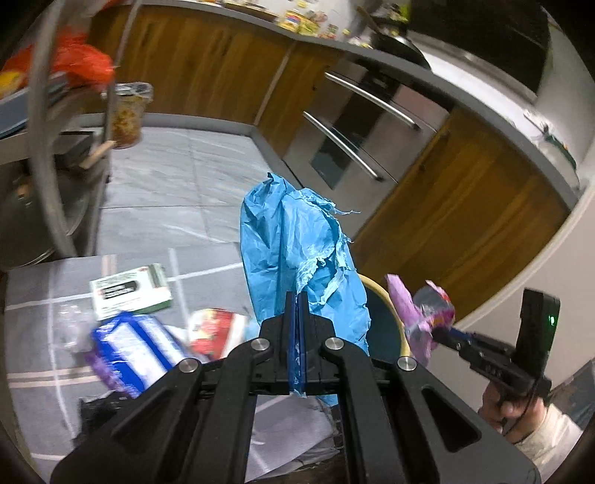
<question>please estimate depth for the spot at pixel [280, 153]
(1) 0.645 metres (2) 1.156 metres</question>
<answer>2</answer>
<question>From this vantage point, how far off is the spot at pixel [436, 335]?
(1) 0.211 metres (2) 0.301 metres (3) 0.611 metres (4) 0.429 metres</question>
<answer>1</answer>
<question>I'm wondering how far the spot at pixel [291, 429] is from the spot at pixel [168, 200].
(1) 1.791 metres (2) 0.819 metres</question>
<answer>2</answer>
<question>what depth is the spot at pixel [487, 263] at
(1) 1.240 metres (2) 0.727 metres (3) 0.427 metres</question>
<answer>3</answer>
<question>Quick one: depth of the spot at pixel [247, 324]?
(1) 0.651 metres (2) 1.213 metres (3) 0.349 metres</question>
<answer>3</answer>
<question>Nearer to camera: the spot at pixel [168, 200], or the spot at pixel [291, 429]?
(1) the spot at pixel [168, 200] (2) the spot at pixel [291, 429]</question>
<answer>2</answer>
